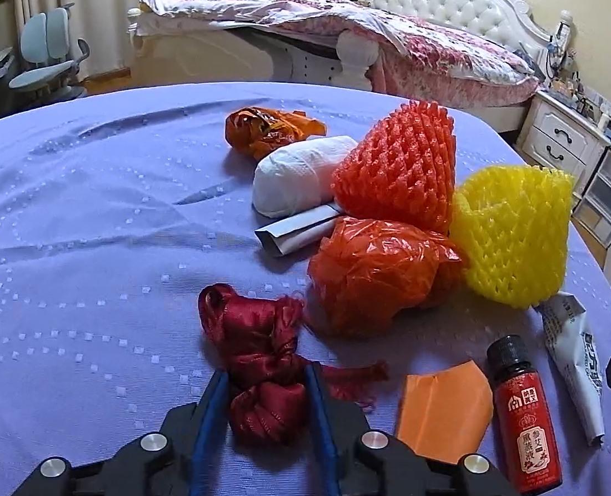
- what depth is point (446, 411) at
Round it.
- Close to 10 cm.
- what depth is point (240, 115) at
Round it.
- Close to 20 cm.
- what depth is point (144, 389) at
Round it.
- Close to 11 cm.
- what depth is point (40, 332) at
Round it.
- Close to 12 cm.
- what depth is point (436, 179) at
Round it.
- Close to 14 cm.
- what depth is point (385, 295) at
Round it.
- Close to 12 cm.
